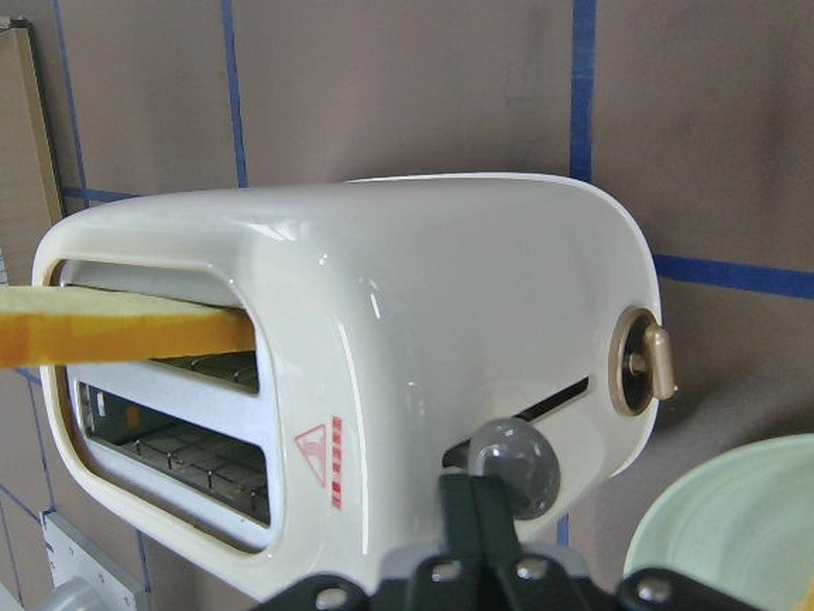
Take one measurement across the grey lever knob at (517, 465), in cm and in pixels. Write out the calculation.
True size ≈ 2.4 cm
Opposite edges: (478, 428), (554, 501)
Apparent size = sqrt((554 - 478)^2 + (501 - 428)^2) = 105 px
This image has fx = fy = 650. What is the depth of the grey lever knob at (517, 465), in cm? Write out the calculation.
Distance from the camera = focal length * true size / apparent size = 650 * 2.4 / 105 = 14.9 cm
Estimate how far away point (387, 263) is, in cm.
16.7
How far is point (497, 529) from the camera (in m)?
0.130
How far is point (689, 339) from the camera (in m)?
0.270
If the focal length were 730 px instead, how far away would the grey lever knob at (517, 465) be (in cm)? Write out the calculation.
Distance from the camera = focal length * true size / apparent size = 730 * 2.4 / 105 = 16.7 cm
